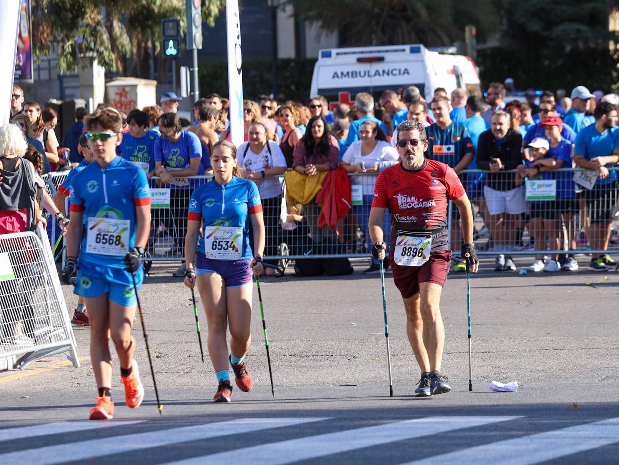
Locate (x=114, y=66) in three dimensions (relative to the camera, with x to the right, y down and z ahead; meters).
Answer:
(-4.62, -3.92, 25.48)

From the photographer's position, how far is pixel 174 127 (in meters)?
13.2

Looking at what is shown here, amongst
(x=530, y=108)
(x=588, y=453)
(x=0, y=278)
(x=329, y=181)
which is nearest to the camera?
(x=588, y=453)

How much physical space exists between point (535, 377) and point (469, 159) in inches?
219

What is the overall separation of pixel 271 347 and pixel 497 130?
5.22m

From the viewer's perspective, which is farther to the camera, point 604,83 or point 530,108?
point 604,83

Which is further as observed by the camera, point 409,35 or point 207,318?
point 409,35

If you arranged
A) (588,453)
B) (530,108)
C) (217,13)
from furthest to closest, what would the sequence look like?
1. (217,13)
2. (530,108)
3. (588,453)

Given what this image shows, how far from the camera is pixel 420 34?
42130 mm

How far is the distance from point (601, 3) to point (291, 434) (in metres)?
40.0

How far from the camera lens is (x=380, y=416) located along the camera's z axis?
682 centimetres

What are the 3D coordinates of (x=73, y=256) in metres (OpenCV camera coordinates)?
(-1.52, 0.16, 6.92)

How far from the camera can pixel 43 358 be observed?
9.30m

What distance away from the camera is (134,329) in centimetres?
1052

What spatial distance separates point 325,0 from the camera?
1647 inches

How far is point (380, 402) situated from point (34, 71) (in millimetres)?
30377

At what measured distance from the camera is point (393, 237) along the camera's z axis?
25.8 ft

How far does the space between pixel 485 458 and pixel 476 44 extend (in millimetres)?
43519

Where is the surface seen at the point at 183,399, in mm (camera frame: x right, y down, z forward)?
(-888, 1180, 7601)

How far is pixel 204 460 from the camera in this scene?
5605 millimetres

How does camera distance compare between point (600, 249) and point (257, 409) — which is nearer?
point (257, 409)

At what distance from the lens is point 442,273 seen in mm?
7720

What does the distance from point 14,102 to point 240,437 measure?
9.37 m
